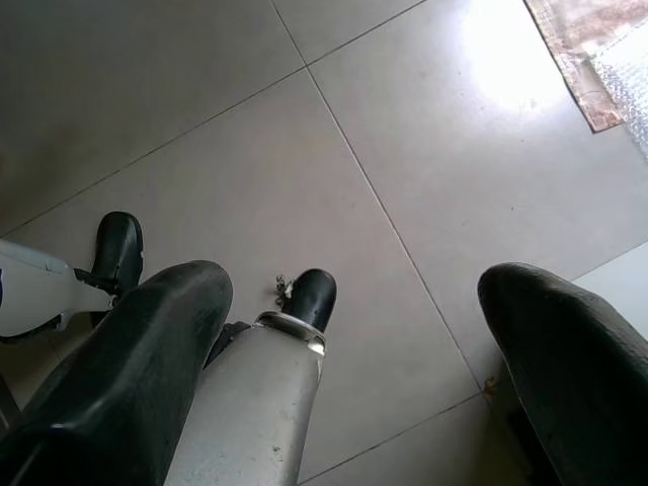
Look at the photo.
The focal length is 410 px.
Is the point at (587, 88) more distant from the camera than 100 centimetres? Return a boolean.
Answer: false
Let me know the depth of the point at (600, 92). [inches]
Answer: 25.0 inches
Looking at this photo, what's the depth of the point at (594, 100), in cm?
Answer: 63.5 centimetres
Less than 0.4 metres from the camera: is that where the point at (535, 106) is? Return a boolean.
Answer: false
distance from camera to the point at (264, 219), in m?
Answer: 0.655 metres
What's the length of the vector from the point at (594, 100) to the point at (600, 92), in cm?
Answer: 1.5 centimetres
